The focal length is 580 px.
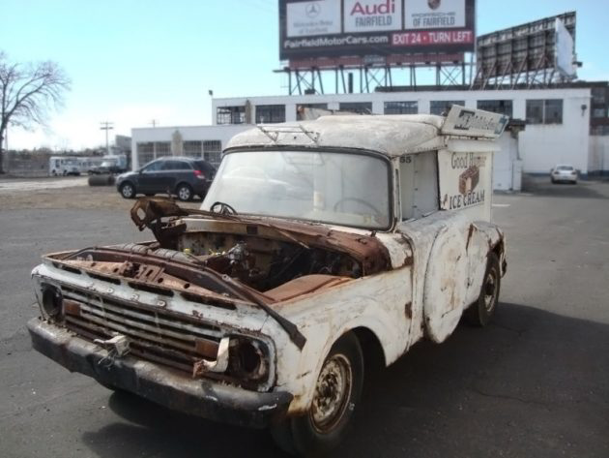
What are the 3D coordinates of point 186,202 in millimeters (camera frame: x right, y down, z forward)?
(-4452, -981, 21703)

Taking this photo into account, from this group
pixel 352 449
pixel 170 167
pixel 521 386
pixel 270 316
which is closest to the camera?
pixel 270 316

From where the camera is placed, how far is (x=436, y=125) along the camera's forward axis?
5.04m

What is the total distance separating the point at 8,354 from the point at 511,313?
17.5 feet

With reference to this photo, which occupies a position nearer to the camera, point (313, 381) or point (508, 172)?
point (313, 381)

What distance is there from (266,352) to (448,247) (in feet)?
7.23

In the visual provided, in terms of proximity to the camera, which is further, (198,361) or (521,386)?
(521,386)

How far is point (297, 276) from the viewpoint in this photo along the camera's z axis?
4.00 metres

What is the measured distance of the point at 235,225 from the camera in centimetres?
413

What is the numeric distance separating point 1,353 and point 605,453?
4.74 metres

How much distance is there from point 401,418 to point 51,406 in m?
2.44

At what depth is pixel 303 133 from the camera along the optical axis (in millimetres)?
4750

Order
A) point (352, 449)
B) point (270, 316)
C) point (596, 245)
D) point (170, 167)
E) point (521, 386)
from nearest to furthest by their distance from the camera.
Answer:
point (270, 316), point (352, 449), point (521, 386), point (596, 245), point (170, 167)

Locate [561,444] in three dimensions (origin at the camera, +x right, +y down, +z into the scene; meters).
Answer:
(1.61, 1.36, 3.63)

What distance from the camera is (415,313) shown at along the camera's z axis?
414cm

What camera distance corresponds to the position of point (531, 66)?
51.6 meters

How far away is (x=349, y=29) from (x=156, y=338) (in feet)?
160

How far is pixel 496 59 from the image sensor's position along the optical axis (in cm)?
5372

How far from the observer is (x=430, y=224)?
14.9ft

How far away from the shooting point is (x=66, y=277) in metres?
3.73

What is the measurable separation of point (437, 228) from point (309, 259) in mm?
1116

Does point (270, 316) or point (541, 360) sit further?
point (541, 360)

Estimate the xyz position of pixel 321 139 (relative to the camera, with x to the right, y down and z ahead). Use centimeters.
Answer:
(13, -71, 458)
